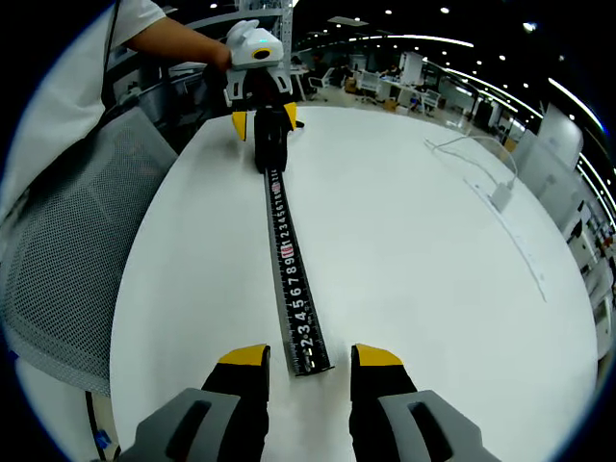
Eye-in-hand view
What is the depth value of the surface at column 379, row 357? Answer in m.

approx. 0.085 m

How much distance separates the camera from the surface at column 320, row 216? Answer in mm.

approx. 224 mm

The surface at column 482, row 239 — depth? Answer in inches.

approx. 8.1 in

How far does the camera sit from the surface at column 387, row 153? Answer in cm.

approx. 33.6 cm

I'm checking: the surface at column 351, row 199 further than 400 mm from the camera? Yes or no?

no

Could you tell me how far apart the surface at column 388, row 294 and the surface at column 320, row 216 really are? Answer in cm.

approx. 11.1 cm

